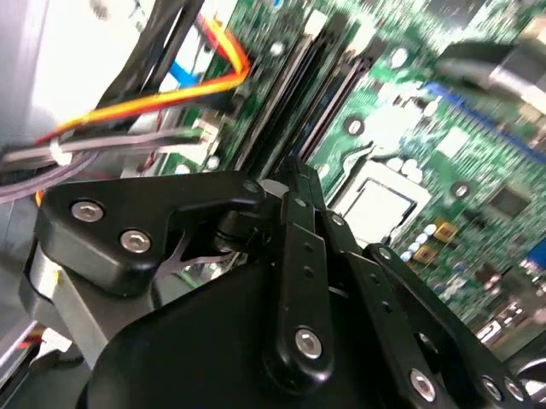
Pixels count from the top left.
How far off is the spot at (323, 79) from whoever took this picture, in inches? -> approximately 6.5 in
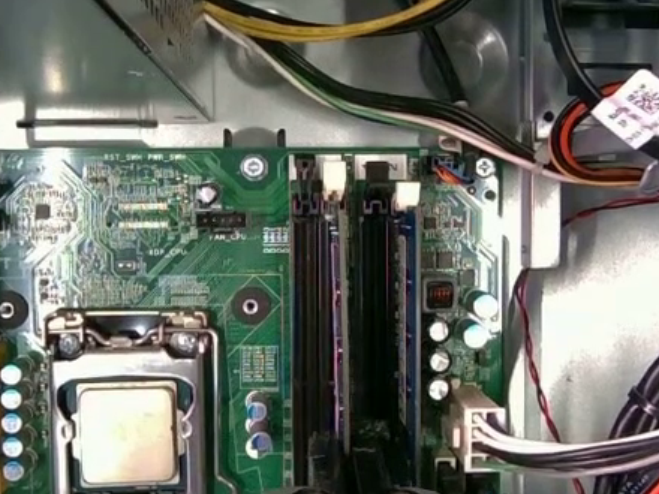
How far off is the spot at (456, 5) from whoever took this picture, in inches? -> approximately 5.7 in
